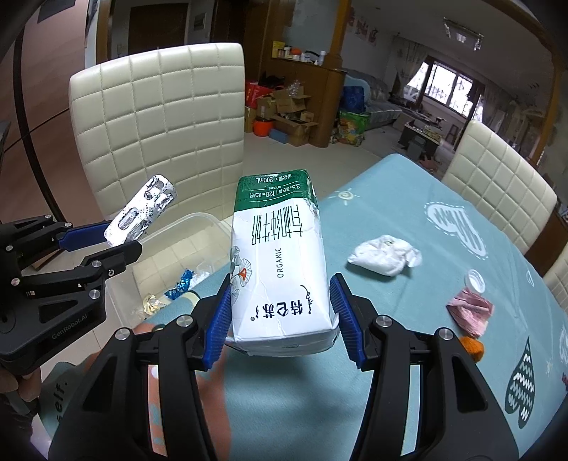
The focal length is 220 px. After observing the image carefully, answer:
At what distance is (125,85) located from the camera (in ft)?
0.842

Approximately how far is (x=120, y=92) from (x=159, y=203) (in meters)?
0.315

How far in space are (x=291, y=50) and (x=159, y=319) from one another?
2.658 metres

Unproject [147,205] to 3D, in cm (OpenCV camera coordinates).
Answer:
(-10.9, -1.8, 15.1)

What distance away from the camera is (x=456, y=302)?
183 millimetres

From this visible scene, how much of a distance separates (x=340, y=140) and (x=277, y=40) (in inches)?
55.48

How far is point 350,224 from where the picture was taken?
0.266 m

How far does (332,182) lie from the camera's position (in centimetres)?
172.1

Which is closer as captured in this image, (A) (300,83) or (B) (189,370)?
(B) (189,370)

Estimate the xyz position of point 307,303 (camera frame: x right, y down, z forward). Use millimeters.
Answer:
(10, 31, 86)

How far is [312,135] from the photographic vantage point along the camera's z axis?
2126mm

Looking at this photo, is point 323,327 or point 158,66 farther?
point 158,66

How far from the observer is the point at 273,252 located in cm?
10.1

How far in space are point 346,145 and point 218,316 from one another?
2582 mm

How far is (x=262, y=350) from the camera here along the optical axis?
89 millimetres

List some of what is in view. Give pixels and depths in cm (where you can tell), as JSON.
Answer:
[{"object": "pink wrapper", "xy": [468, 312]}, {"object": "crumpled white tissue", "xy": [384, 255], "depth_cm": 20.6}, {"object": "teal tablecloth", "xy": [408, 220], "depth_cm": 29.2}, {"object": "orange scrap", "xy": [472, 348]}, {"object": "white cap", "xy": [476, 279]}, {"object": "blister packs", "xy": [141, 212], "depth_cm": 14.7}]

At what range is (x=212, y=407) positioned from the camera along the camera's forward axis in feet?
0.359
